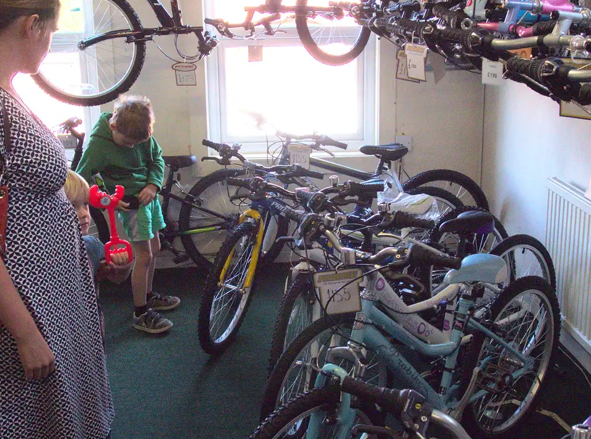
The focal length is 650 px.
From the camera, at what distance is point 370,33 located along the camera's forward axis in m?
3.96

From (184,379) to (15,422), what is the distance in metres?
1.45

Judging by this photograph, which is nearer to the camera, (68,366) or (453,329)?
(68,366)

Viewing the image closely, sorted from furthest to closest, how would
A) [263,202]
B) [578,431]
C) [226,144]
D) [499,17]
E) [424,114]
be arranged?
1. [424,114]
2. [226,144]
3. [263,202]
4. [499,17]
5. [578,431]

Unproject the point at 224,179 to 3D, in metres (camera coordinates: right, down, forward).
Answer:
(-0.39, -0.22, 3.66)

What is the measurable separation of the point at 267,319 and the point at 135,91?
162 cm

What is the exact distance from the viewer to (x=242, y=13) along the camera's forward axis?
13.0 ft

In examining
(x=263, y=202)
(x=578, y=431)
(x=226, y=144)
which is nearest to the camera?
(x=578, y=431)

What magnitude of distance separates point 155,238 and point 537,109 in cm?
202

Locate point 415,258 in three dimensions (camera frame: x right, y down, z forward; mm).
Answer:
(346, 111, 1882)

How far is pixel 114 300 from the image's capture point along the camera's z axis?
12.1ft

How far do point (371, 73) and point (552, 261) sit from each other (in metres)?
1.77

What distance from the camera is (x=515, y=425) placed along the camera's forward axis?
2.35m

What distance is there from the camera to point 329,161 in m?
4.03

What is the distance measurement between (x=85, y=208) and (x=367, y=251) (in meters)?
0.90

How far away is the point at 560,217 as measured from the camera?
9.30 feet

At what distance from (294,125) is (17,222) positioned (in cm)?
302

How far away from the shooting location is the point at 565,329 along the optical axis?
2.91 m

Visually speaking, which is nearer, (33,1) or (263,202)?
(33,1)

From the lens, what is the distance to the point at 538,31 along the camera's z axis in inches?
66.8

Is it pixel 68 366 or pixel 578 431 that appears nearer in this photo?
pixel 578 431

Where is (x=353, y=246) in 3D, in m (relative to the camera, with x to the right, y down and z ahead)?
(0.20, 0.09, 2.31)

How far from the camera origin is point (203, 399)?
268cm
